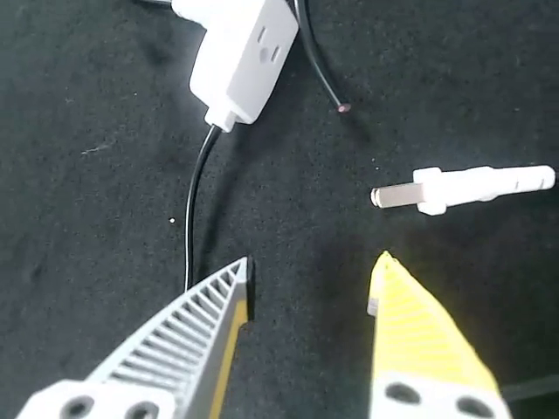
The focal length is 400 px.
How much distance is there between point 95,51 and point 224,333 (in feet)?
0.574

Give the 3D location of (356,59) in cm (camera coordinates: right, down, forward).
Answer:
(3.5, -5.9, 16.2)

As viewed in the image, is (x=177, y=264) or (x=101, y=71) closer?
(x=177, y=264)

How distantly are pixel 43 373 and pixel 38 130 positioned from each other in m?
0.121

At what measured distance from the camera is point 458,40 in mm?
151

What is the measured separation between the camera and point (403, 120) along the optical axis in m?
0.151

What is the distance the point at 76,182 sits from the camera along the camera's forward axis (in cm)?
19.5

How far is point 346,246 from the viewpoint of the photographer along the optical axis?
149 mm

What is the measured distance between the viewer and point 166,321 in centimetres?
9.7

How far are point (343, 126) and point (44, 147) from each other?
0.154 m

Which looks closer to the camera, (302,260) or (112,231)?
(302,260)

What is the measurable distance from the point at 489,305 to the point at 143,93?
170mm

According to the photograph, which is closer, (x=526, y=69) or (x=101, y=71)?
(x=526, y=69)

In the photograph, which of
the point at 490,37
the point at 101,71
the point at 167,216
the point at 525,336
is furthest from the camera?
the point at 101,71

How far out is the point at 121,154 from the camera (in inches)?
7.47

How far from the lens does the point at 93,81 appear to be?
0.204 metres

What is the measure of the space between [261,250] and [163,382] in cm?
8.2

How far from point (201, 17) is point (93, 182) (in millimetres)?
91

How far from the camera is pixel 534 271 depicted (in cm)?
12.9

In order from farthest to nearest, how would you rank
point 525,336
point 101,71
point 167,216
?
point 101,71, point 167,216, point 525,336

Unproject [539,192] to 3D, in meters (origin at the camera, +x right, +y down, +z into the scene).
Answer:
(0.090, -0.004, 0.133)

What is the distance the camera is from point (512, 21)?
14.6 cm

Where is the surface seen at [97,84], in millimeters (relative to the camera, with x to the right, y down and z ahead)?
(-88, -61, 203)
